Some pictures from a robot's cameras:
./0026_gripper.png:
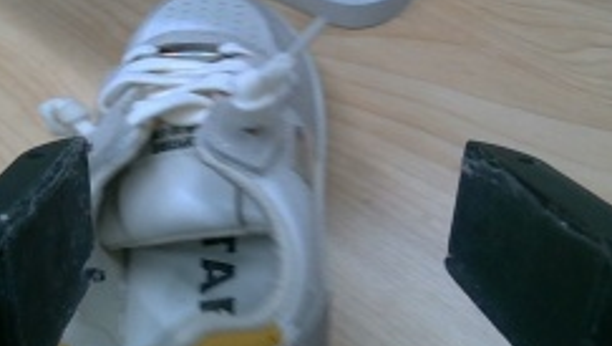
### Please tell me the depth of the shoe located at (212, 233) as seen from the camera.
approx. 0.130 m

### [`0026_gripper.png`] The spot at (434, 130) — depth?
approx. 0.199 m

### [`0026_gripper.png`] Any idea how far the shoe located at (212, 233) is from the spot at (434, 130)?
approx. 0.100 m

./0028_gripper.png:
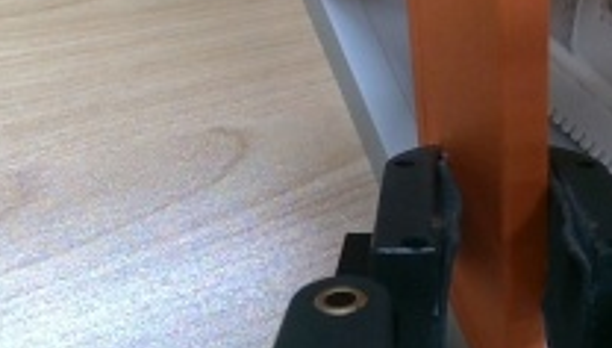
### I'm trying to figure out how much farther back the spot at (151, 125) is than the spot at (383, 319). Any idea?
approx. 0.083 m

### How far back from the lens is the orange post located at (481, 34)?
approx. 0.069 m

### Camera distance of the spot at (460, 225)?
approx. 0.089 m

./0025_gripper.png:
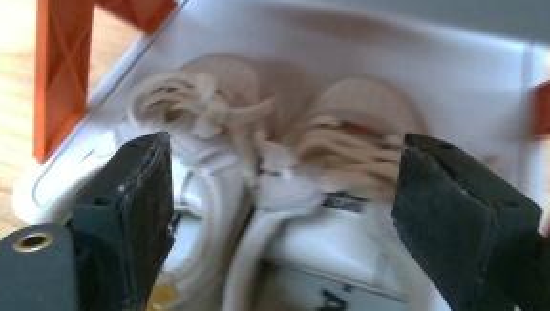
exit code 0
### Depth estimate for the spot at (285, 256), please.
approx. 0.177 m

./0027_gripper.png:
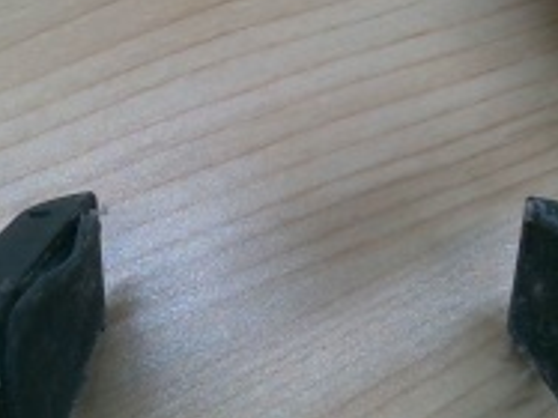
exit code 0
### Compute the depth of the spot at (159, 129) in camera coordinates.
approx. 0.122 m

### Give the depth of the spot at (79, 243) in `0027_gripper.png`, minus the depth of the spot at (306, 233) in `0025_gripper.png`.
-0.089 m

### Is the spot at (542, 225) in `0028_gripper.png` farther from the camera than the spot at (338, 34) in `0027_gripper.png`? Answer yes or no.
no

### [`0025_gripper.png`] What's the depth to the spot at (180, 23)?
approx. 0.272 m

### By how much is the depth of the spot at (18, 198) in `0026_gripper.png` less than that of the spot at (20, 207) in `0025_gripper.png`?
0.120 m

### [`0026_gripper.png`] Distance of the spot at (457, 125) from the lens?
approx. 0.200 m

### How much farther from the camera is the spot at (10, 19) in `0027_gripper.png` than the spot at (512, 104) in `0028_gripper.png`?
0.066 m

